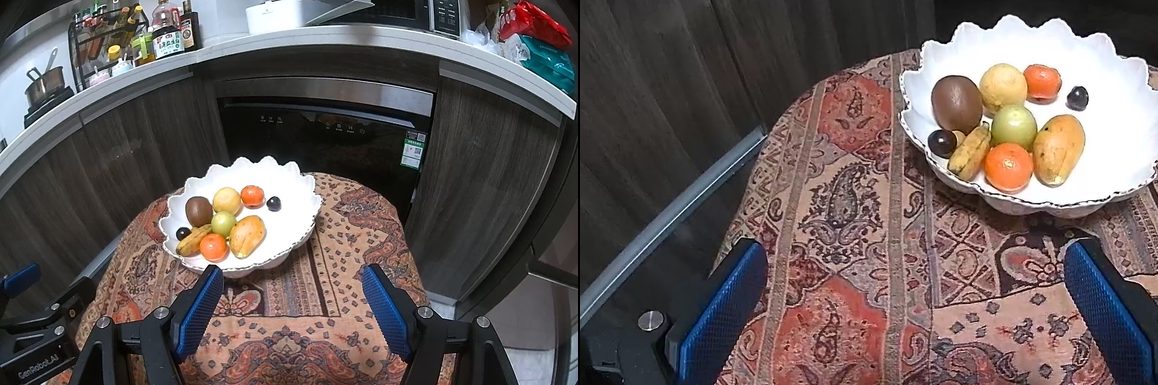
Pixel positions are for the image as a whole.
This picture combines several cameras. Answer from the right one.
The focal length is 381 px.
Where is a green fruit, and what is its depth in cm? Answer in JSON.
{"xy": [1013, 126], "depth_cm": 36.2}
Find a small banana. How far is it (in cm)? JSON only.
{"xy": [970, 153], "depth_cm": 33.7}
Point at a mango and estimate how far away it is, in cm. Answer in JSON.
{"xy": [1058, 148], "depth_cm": 34.1}
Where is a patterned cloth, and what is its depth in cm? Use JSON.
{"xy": [858, 272], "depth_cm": 31.0}
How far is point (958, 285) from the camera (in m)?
0.296
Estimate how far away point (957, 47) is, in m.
0.450
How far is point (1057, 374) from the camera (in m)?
0.230
